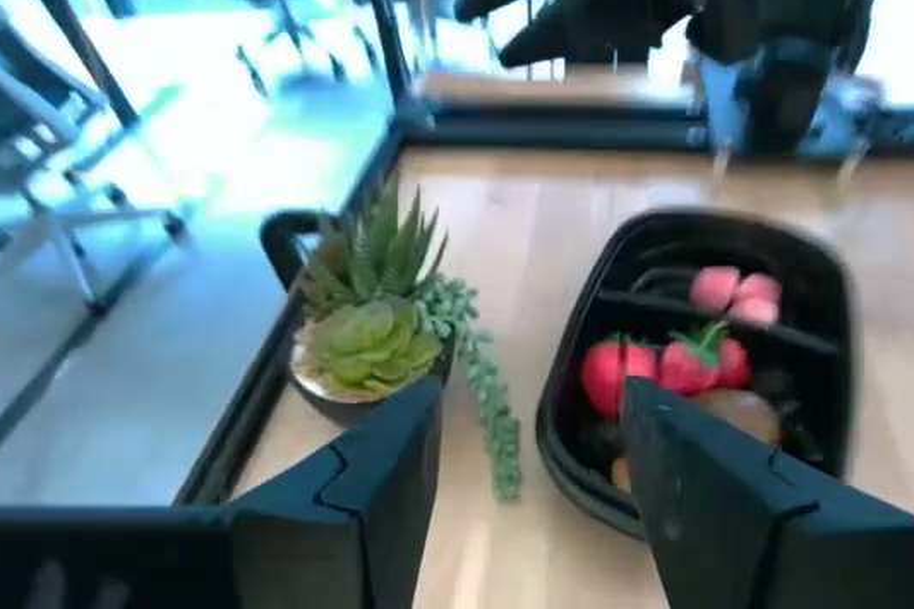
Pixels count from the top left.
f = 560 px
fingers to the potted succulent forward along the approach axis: 7.3 inches
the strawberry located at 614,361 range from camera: 12.6 inches
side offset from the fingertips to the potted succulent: left: 2.6 inches
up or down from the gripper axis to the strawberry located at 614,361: down
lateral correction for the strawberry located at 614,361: right: 2.5 inches
